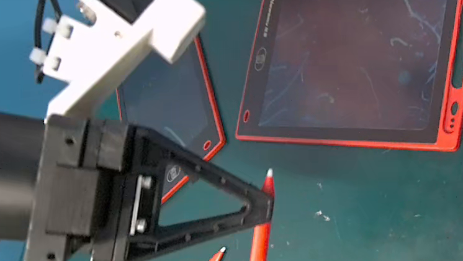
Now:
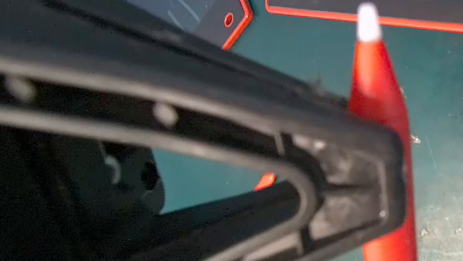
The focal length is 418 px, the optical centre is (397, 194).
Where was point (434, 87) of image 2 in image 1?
[340, 181]
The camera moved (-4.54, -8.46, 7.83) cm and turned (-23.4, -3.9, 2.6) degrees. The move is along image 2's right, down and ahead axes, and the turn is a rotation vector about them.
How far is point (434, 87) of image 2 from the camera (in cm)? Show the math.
Same point in image 1: (340, 181)
Lens distortion: small, but non-square pixels can throw off triangulation
Depth by eye ≈ 21.7 cm
